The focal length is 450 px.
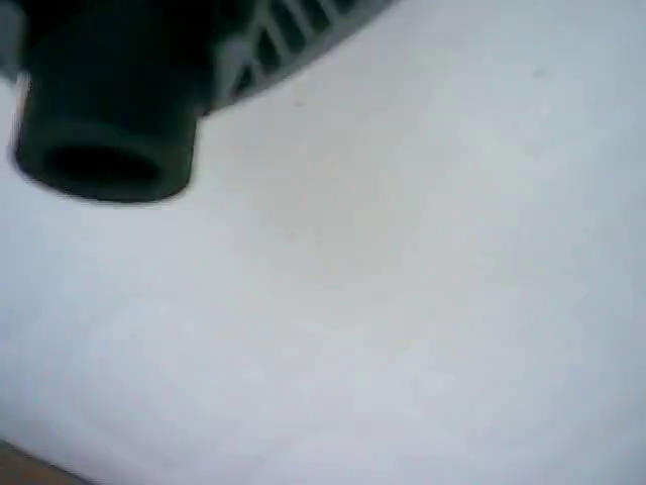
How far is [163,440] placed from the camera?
0.203m

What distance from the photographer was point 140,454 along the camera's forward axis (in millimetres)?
201
